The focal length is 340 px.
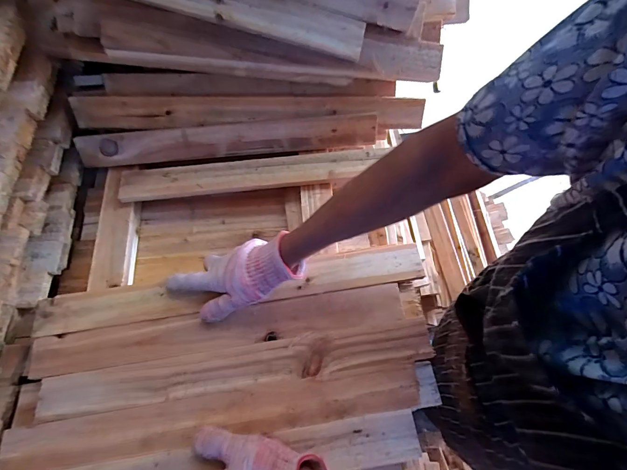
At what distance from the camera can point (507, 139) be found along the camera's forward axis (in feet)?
0.84

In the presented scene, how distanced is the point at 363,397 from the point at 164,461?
0.799ft

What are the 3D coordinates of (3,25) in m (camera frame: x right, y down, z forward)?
(-0.410, -0.277, 0.452)

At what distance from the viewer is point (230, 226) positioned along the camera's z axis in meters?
0.58

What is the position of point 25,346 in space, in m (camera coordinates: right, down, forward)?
(-0.394, 0.153, 0.467)

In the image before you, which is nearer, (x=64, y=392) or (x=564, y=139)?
(x=564, y=139)

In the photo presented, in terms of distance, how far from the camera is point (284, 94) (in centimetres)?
56.2

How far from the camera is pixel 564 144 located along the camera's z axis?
230mm

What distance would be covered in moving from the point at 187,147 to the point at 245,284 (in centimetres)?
28.6

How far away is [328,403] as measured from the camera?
1.375 feet

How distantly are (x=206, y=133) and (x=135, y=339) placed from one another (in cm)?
33.5

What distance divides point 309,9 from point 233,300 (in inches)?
16.38

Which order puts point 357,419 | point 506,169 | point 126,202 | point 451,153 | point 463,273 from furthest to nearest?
point 463,273, point 126,202, point 357,419, point 451,153, point 506,169

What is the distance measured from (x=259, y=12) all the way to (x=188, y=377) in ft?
1.65

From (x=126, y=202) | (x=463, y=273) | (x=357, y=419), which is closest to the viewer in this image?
(x=357, y=419)

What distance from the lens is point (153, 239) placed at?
1.892 feet

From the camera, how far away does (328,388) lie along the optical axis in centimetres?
42.4

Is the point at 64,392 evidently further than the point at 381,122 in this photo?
No

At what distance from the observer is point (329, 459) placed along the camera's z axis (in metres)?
0.39

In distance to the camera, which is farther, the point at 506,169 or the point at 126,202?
the point at 126,202

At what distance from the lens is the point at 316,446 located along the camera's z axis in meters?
0.40

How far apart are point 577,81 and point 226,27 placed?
0.45 metres

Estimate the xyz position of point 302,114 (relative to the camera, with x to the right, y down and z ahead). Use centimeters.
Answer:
(-1.9, -20.4, 58.0)
